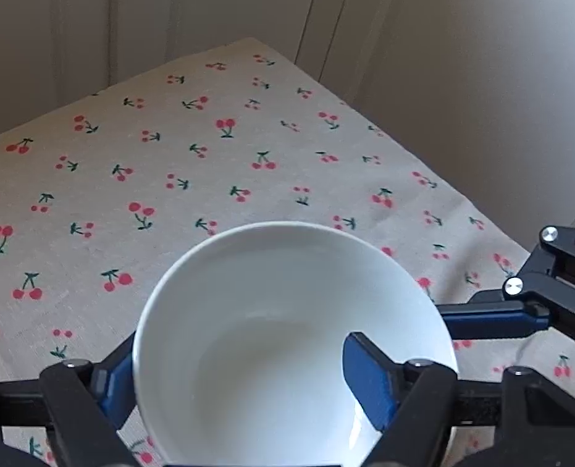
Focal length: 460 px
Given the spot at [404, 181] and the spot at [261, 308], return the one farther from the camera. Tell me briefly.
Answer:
The farther one is the spot at [404, 181].
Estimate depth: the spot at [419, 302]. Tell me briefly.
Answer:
It's 156 millimeters away.
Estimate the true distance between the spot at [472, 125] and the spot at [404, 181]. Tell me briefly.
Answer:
It comes to 426 millimeters.
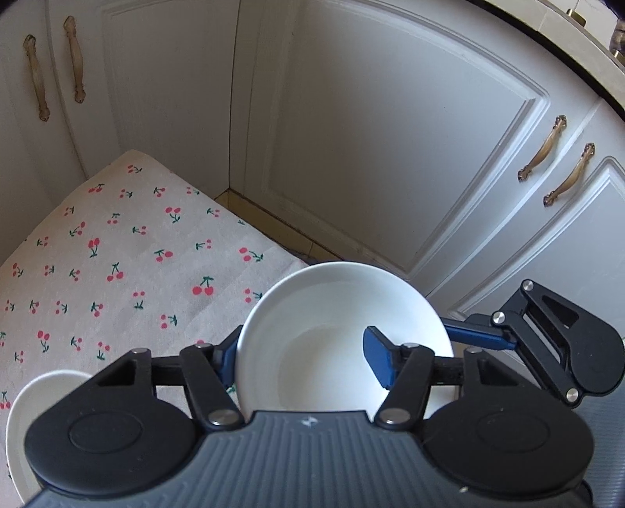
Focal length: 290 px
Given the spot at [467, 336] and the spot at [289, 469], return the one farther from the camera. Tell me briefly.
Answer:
The farther one is the spot at [467, 336].
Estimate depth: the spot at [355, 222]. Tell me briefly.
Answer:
It's 670 millimeters away.
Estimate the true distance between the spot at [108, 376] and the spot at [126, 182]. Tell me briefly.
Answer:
It comes to 217 millimeters.
